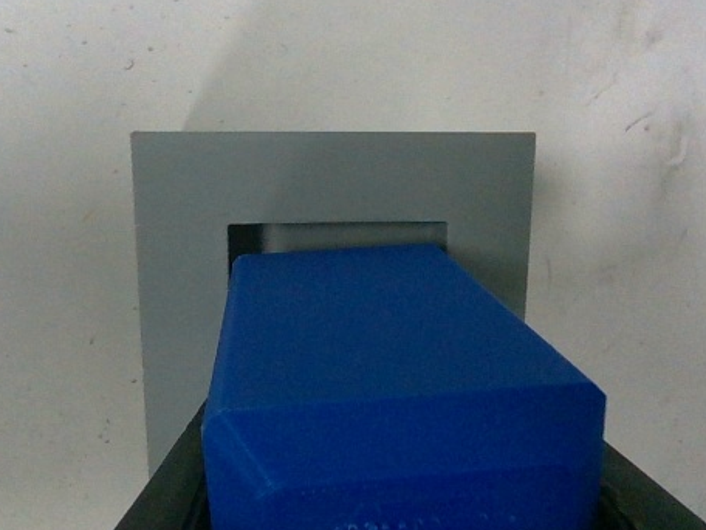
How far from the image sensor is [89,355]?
0.21 metres

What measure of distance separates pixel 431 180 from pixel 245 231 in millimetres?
43

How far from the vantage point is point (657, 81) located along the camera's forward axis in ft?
0.75

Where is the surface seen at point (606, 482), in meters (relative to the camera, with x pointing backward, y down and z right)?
(-0.077, 0.026, 0.030)

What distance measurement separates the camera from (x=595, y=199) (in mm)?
233

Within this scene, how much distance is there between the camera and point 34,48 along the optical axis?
0.614 feet

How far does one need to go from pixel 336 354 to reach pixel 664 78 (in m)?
0.20

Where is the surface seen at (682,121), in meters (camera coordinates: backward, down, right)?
(-0.235, -0.053, 0.120)

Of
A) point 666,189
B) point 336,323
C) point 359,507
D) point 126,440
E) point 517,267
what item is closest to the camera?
point 359,507

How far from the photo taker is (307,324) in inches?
3.54

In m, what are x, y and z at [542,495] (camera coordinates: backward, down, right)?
(-0.069, 0.025, 0.021)

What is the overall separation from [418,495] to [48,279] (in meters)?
0.17

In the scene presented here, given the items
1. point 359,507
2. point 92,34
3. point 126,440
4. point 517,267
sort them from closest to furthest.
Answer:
1. point 359,507
2. point 517,267
3. point 92,34
4. point 126,440

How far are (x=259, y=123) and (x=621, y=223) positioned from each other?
0.14 m

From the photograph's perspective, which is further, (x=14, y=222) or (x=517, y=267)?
(x=14, y=222)

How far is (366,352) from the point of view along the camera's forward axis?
8.0cm

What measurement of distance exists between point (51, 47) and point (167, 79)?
3.7 cm

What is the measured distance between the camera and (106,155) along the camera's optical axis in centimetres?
19.6

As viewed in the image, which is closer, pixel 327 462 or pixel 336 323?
pixel 327 462

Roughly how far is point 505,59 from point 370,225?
4.20 inches

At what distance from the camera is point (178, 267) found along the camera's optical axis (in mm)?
136

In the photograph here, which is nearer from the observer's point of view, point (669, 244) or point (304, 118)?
point (304, 118)

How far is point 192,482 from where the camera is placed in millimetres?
74
